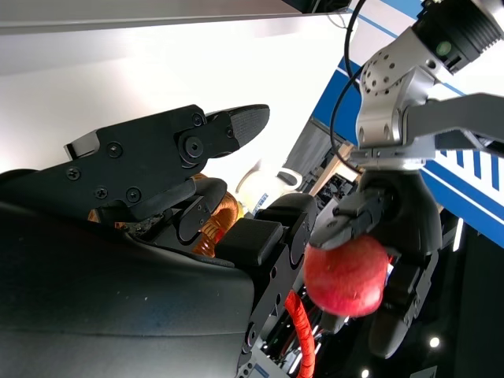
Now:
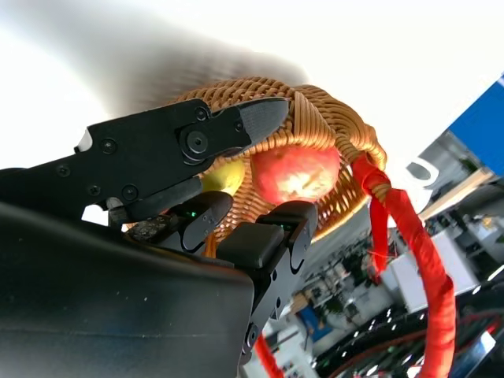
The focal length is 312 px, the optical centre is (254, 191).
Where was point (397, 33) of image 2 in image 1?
[230, 87]
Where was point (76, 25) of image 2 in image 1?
out of view
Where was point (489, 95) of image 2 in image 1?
[333, 82]
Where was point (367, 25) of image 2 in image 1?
[201, 93]
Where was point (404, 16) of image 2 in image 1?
[231, 75]
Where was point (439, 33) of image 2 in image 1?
[267, 73]
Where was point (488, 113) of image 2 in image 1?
[336, 96]
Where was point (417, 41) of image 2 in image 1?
[251, 84]
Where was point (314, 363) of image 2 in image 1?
[264, 345]
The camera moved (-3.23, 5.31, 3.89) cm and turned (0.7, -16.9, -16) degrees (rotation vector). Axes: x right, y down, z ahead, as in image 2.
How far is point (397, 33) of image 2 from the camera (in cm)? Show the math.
Match in image 1: (230, 87)
Lens distortion: small
Without the rotation = (230, 87) rotated by (-0.7, 16.9, 16) degrees = (352, 98)
Disparity in y = 98 - 33 = 65 px
Pixels from centre = 98 - 191 = -93 px
Depth = (focal length * move down - pixels from centre * move ahead) / disparity = (312 * 5.31 - (-93) * 3.89) / 65 = (1656.72 - (-361.77)) / 65 = 2018.49 / 65 = 31.1 cm
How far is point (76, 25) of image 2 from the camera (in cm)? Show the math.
Match in image 1: out of view, so can't triangulate
Depth by eye ~ 15.3 cm
